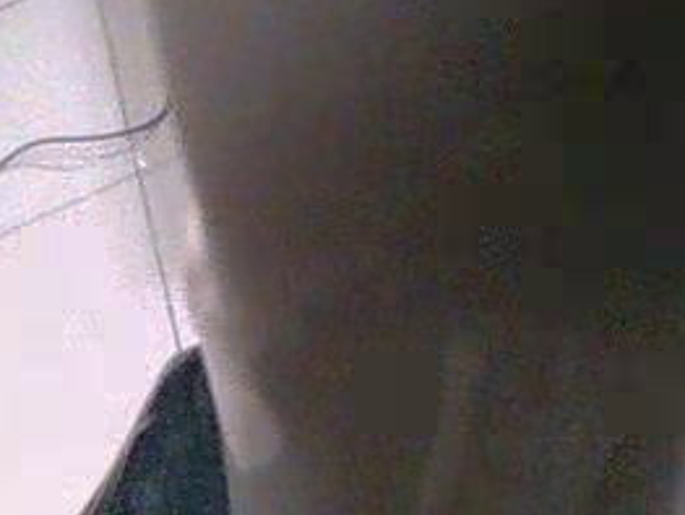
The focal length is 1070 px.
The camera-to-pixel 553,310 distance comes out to 5.4 centimeters.
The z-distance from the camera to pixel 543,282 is 5.4 centimeters.
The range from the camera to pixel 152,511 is 6.4 centimeters.
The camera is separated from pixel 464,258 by 5.4 centimeters.
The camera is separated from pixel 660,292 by 5.5 centimeters.
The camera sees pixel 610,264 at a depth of 5.5 centimeters.
